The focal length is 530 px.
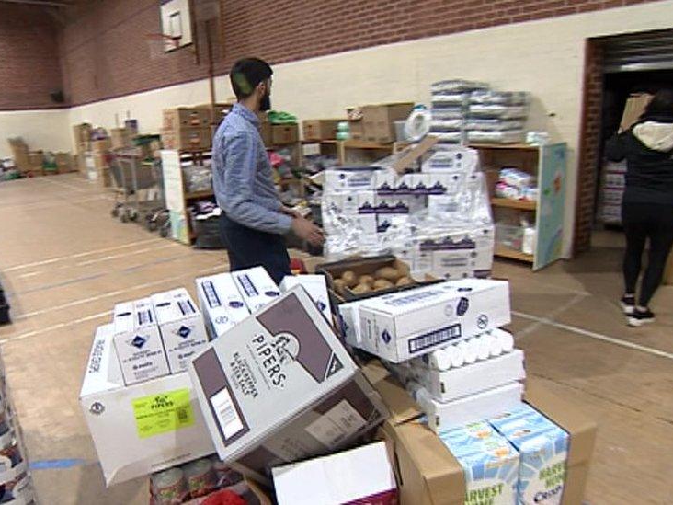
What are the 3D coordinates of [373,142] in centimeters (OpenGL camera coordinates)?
(40, 119, -575)

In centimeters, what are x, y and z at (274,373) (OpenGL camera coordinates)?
(-16, -32, -139)

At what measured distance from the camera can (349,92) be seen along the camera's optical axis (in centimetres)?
680

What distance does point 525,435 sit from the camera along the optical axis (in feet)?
5.08

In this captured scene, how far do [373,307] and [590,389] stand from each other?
1.66 m

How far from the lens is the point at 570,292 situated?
13.3 ft

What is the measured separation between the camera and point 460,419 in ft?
5.18

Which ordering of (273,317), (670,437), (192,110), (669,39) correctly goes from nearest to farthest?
1. (273,317)
2. (670,437)
3. (669,39)
4. (192,110)

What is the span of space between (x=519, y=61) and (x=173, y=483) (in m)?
4.65

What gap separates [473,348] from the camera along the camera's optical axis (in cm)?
159

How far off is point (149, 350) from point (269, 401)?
41cm

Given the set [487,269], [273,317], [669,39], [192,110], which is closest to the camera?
[273,317]

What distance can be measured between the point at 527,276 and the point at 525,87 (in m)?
1.76

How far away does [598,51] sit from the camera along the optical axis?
452 centimetres

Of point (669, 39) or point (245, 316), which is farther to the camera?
point (669, 39)

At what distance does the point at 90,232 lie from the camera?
704 centimetres

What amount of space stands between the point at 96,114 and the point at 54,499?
14514 millimetres

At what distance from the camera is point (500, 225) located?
16.4ft

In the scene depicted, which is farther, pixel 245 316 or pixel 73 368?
pixel 73 368

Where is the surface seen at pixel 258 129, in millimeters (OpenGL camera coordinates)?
(-335, 530, -2277)

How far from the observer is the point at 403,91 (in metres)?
6.06

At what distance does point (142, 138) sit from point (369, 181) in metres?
5.92

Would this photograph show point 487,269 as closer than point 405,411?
No
